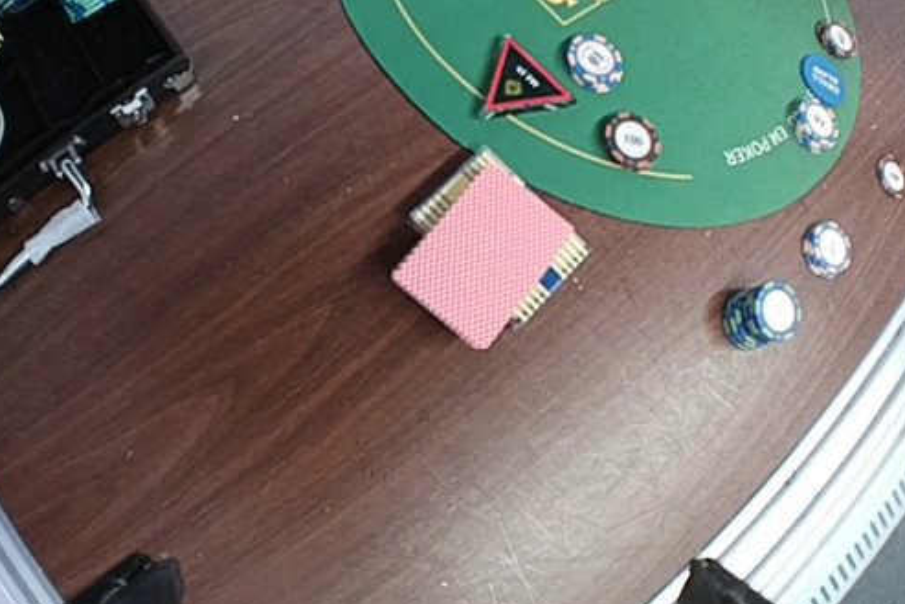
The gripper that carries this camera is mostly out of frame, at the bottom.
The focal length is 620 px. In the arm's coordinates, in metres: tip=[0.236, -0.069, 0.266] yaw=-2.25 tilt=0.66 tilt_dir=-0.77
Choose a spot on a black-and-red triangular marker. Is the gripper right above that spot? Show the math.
Black-and-red triangular marker: at (525, 78)
Spot straight below the gripper: (390, 474)
Offset right in the picture ≈ 0.086 m
Offset up in the picture ≈ 0.250 m
Picture right, in the arm's axes = (cos(yaw), sin(yaw)) = (cos(-2.25), sin(-2.25)) = (-0.628, -0.778)
Picture up, in the arm's axes = (-sin(yaw), cos(yaw)) = (0.778, -0.628)
Move = offset right × picture right + offset up × picture up = 0.086 × (-0.628, -0.778) + 0.250 × (0.778, -0.628) = (0.140, -0.224) m
Goal = tip + move = (0.236, -0.069) + (0.140, -0.224) = (0.376, -0.293) m
Distance to move = √(0.140² + (-0.224)²) = 0.264 m
Lined up (within 0.02 m)? 0.264 ≥ 0.02, so no
